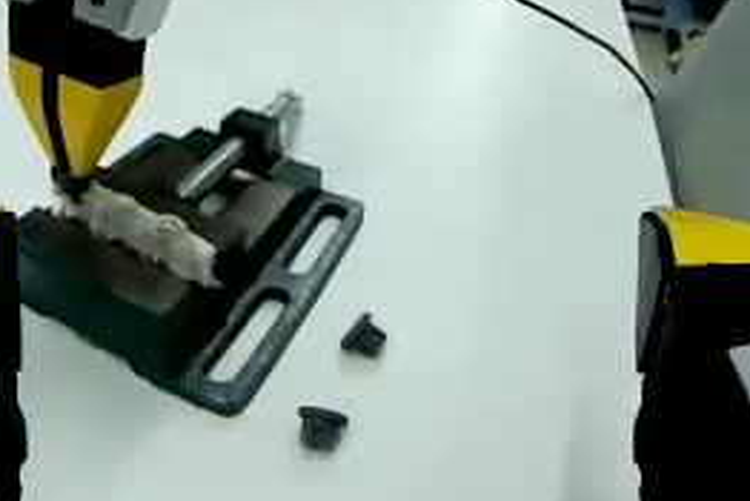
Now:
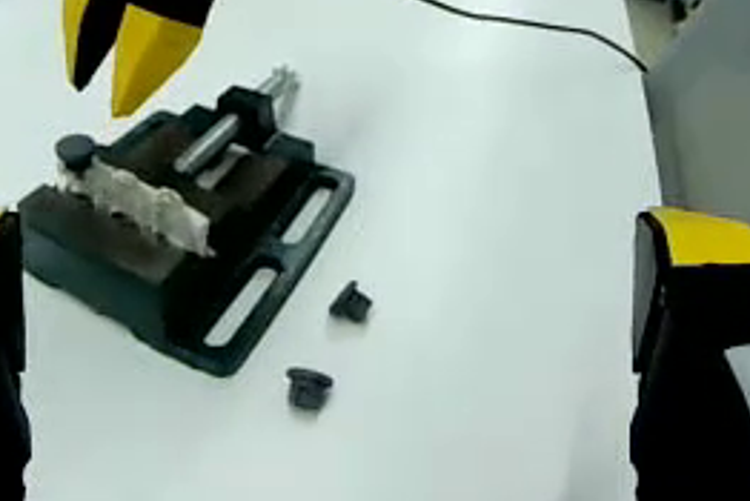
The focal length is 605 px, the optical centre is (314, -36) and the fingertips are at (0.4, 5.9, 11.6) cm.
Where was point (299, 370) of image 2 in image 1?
[311, 408]
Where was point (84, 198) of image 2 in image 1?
[80, 223]
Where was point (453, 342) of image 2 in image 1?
[469, 375]
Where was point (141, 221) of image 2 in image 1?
[142, 249]
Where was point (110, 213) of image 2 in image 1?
[108, 239]
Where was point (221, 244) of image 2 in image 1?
[227, 275]
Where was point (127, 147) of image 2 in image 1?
[125, 169]
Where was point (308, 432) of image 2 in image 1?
[320, 470]
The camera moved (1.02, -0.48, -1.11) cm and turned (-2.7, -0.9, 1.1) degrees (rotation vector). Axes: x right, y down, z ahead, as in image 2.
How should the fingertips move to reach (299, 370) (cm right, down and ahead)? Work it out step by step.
In image 1: (311, 408)
Lens distortion: too large to triangulate
Depth by eye: about 19.6 cm
Right of the camera: about -0.6 cm
Down from the camera: about 15.8 cm
Offset = (right, down, depth) - fingertips = (-0.6, 15.8, 19.6) - (0.4, 5.9, 11.6) = (-1.0, 9.9, 8.0) cm
Would the fingertips close on that exact spot? no
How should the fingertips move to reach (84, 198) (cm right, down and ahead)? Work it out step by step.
In image 1: (80, 223)
Lens distortion: too large to triangulate
Depth by eye: about 23.7 cm
Right of the camera: about -10.1 cm
Down from the camera: about 10.3 cm
Offset = (right, down, depth) - fingertips = (-10.1, 10.3, 23.7) - (0.4, 5.9, 11.6) = (-10.5, 4.4, 12.1) cm
Would the fingertips close on that exact spot? no
